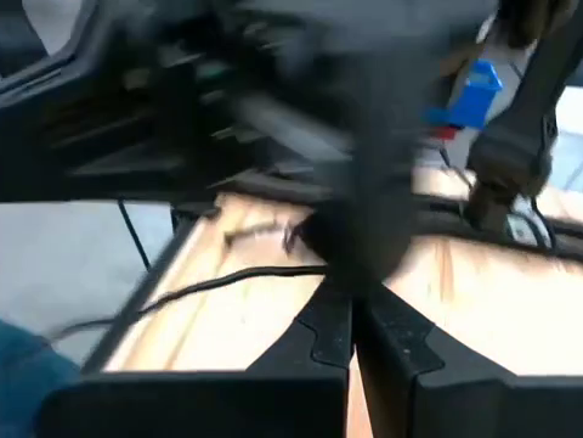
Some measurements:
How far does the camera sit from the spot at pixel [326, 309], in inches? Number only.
3.1

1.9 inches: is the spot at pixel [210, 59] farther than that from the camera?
Yes

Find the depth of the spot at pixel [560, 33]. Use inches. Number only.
14.3

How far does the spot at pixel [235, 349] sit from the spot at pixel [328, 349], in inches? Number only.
12.5

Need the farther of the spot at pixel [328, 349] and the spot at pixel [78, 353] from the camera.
spot at pixel [78, 353]

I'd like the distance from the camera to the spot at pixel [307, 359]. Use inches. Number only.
2.4

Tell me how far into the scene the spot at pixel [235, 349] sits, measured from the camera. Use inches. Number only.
14.2

